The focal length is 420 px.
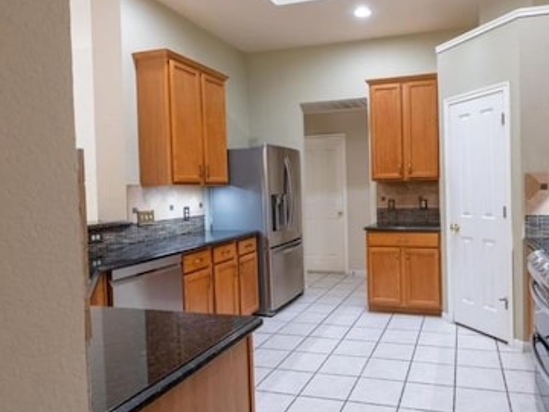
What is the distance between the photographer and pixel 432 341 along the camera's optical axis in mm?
3377

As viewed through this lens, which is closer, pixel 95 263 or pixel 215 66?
pixel 95 263

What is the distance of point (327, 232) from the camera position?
642cm

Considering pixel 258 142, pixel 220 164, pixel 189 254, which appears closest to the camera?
pixel 189 254

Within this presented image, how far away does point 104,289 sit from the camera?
9.20 feet

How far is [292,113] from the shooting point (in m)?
5.24

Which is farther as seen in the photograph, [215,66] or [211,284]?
[215,66]

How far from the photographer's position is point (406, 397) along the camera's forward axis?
8.30ft

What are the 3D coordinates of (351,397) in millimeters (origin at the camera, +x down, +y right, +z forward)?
(1192, 496, 2609)

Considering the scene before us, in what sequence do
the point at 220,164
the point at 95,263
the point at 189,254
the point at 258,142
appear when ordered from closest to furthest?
the point at 95,263 → the point at 189,254 → the point at 220,164 → the point at 258,142

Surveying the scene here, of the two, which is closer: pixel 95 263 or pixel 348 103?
pixel 95 263

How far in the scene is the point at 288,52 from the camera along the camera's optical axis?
5225mm

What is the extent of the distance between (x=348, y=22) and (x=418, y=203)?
2.10 metres

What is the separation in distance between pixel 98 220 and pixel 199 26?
225 centimetres

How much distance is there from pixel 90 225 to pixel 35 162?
2.96 metres

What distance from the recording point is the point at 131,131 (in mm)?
3848

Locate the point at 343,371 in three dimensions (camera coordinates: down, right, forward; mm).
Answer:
(1176, 512, 2984)

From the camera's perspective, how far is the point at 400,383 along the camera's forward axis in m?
2.71

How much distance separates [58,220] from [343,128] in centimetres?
586

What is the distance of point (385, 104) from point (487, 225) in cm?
168

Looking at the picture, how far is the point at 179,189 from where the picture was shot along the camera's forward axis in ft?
14.4

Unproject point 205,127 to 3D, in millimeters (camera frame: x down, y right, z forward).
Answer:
(-762, -626, 4249)

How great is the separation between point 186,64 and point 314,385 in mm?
2935
